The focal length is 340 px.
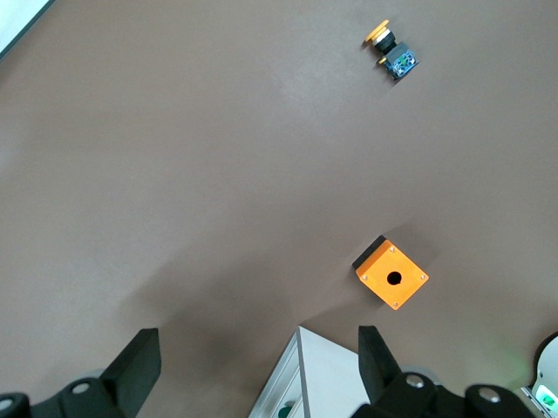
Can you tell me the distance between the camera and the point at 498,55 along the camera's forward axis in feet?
1.629

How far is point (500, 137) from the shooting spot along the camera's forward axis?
0.518 metres

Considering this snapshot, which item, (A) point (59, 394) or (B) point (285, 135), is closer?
(A) point (59, 394)

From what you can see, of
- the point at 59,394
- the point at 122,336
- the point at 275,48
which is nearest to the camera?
the point at 59,394

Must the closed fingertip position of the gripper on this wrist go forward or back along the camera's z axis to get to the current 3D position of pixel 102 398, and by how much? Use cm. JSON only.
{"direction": "back", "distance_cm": 6.5}

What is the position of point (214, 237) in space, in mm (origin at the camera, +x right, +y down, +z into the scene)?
(-110, 44, 557)

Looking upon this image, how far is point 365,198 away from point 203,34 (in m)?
0.353

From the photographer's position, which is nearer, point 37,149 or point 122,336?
point 37,149

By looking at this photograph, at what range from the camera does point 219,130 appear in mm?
527

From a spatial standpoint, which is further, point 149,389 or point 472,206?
point 472,206

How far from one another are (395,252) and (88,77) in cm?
53.5

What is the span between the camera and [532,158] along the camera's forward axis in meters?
0.523

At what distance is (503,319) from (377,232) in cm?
27.2

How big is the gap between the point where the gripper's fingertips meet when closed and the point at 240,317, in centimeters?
44.1

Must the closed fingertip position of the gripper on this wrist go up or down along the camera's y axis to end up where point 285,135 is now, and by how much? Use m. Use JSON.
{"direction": "up", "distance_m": 0.177}

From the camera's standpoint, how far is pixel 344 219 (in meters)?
0.547

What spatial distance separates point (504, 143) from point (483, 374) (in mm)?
405

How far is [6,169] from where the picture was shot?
0.543m

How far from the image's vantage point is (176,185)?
1.782 ft

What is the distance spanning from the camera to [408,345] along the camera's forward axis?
586mm

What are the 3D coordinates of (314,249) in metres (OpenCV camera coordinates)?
(0.055, 0.064, 0.557)

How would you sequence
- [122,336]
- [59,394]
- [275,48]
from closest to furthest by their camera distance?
[59,394] → [275,48] → [122,336]

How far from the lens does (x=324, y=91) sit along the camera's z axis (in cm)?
51.2

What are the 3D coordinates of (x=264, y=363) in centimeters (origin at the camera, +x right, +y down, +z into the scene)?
(-2.9, 27.3, 59.8)

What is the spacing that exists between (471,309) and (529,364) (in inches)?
6.03

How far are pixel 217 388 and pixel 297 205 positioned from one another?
369 mm

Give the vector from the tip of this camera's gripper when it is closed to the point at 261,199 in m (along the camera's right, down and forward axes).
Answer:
(-0.020, -0.077, 0.380)
